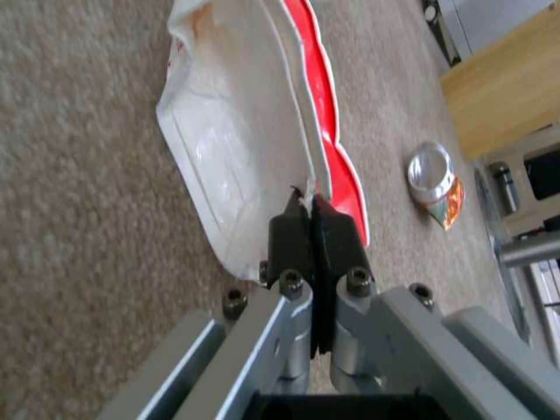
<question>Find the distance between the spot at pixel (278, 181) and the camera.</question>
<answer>6.0 inches</answer>
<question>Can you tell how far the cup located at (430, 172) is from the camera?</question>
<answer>13.5 inches</answer>
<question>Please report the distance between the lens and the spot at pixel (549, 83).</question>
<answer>28.5 inches</answer>
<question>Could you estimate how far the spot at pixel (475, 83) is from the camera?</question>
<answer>32.6 inches</answer>
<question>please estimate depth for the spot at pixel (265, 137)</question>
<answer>6.0 inches</answer>
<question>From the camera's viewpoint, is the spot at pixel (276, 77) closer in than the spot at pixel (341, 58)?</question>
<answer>Yes</answer>
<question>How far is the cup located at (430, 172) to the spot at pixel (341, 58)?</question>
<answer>6.2 inches</answer>
